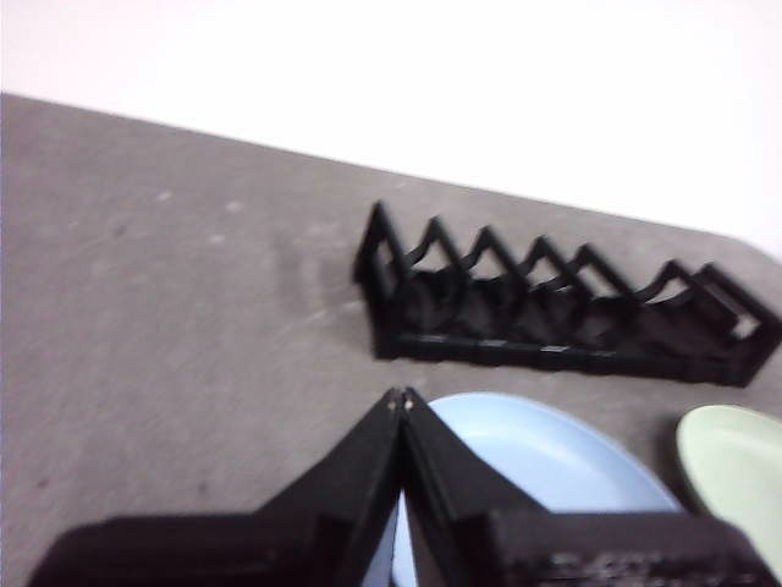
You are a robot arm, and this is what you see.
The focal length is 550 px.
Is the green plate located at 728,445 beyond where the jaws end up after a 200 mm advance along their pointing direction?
Yes.

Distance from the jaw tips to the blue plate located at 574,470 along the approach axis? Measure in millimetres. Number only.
200

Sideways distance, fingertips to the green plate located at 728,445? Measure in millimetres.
right by 267

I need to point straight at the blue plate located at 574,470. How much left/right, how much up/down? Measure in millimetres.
right by 115, then down by 168

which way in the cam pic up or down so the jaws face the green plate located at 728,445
down

